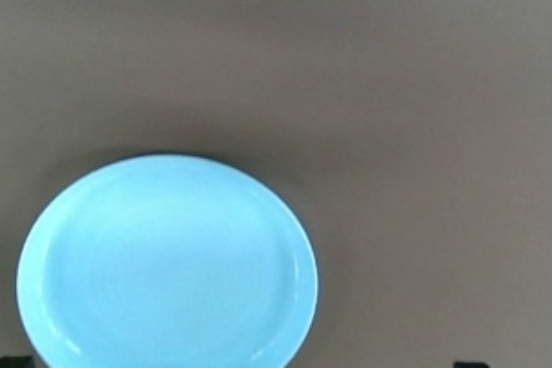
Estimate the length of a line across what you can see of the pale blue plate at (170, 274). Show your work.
Real size ≈ 18.6 cm
Opposite edges: (17, 285), (316, 285)
Size in pixels = 316 − 17 = 299 px
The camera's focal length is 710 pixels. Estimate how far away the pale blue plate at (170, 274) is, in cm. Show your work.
Depth = focal length × real size ÷ size in pixels = 710 × 18.6 ÷ 299 = 44.2 cm
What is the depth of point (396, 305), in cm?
47.4
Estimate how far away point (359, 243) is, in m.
0.46
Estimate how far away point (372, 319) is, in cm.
47.6
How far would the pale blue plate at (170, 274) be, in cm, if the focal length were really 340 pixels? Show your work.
Depth = focal length × real size ÷ size in pixels = 340 × 18.6 ÷ 299 = 21.2 cm
